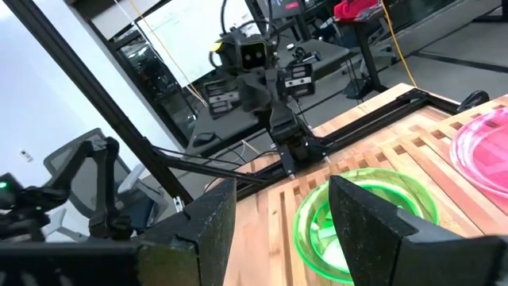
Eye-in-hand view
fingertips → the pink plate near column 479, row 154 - 310 millimeters.
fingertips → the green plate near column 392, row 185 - 269 millimeters.
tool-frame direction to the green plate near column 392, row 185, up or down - Down.
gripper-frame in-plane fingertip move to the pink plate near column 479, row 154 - Right 245 millimeters; down 61 millimeters.
